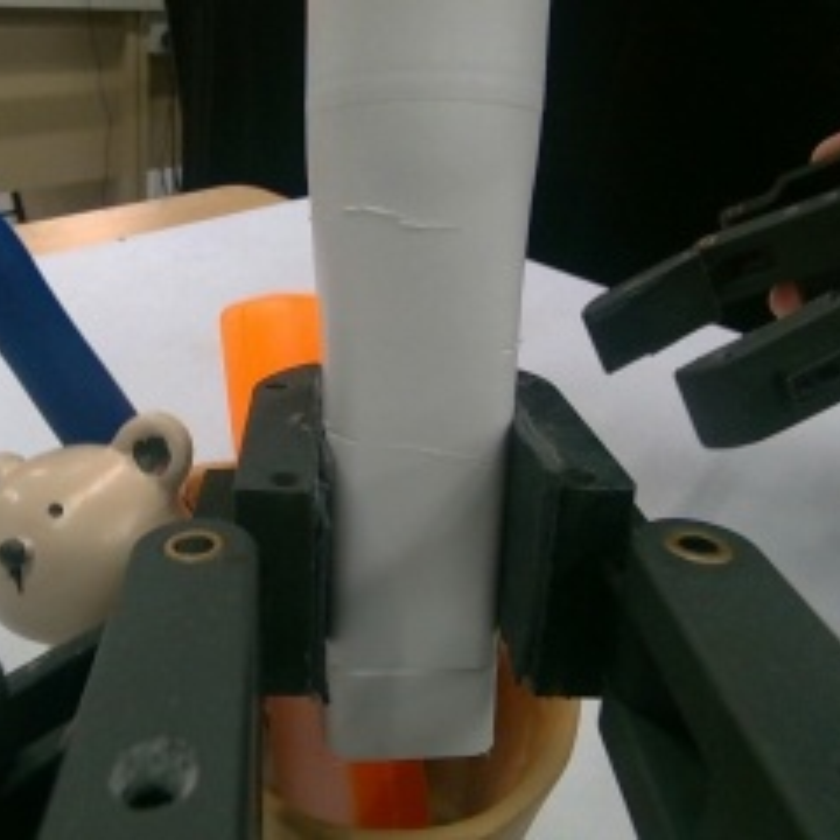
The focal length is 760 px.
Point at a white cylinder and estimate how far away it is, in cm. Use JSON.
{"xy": [425, 64], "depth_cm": 7.5}
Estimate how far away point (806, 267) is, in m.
0.218
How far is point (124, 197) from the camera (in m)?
1.747
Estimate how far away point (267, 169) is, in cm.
137.2
